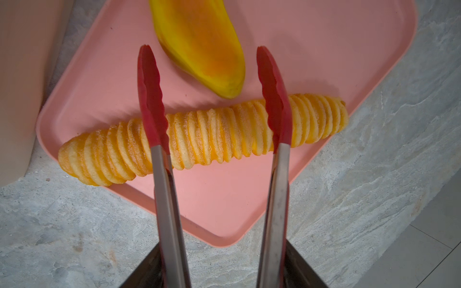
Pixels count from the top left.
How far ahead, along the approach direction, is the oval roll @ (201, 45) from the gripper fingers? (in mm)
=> 92 mm
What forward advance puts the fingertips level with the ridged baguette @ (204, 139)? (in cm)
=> 9.2 cm
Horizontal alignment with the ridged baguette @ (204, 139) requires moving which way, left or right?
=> left
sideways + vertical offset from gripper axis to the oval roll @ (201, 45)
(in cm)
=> 1.9 cm left, 10.2 cm up
